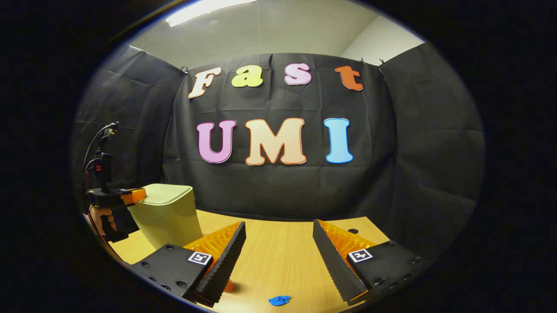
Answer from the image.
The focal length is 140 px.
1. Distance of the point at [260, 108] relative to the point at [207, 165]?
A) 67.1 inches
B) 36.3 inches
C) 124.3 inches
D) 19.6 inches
D
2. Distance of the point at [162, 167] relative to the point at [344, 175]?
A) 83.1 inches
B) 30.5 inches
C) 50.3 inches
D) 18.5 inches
C
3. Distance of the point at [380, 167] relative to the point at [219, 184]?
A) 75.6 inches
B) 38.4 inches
B
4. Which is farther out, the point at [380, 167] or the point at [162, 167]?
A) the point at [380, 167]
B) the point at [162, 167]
B
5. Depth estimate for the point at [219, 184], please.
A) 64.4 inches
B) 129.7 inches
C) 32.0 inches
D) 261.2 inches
C
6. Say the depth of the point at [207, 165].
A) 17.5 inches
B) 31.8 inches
B
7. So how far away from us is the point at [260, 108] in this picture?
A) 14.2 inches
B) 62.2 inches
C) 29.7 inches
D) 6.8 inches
C
